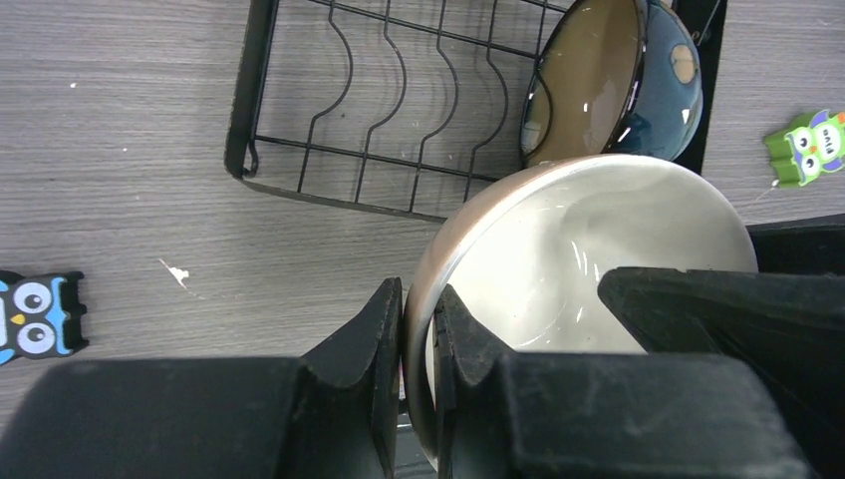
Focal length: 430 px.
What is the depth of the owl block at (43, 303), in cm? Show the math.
True size ≈ 4.7 cm
Endpoints: (43, 275), (43, 357)
Size in pixels = 357 - 275 = 82 px
Depth = focal length * true size / size in pixels = 430 * 4.7 / 82 = 24.6 cm
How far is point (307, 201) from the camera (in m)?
0.280
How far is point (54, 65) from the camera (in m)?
0.252
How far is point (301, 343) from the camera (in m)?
0.292
